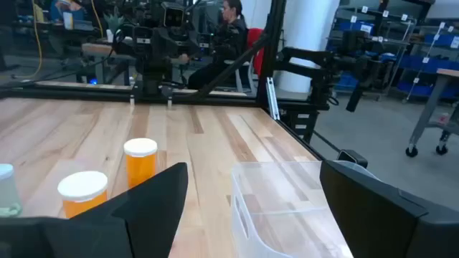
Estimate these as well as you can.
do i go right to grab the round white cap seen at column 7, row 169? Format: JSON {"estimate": false}
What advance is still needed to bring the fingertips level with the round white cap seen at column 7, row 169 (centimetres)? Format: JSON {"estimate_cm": 13.2}
